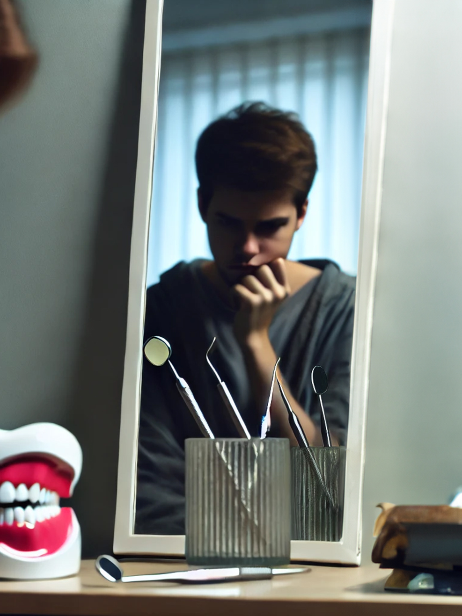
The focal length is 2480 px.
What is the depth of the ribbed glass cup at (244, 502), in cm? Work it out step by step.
Edge pixels: (237, 438), (237, 566)
Real size across the view ≈ 9.8 cm
Size in pixels = 566 - 438 = 128 px
Depth = focal length · real size / size in pixels = 2480 · 9.8 / 128 = 189.9 cm
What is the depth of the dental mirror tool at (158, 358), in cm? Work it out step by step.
Edge pixels: (154, 336), (205, 437)
Real size across the view ≈ 9.3 cm
Size in pixels = √((205 - 154)² + (437 - 336)²) = 113 px
Depth = focal length · real size / size in pixels = 2480 · 9.3 / 113 = 204.1 cm
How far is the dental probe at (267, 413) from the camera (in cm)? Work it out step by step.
Edge pixels: (275, 362), (263, 439)
Real size across the view ≈ 6.2 cm
Size in pixels = √((275 - 263)² + (439 - 362)²) = 78 px
Depth = focal length · real size / size in pixels = 2480 · 6.2 / 78 = 197.1 cm
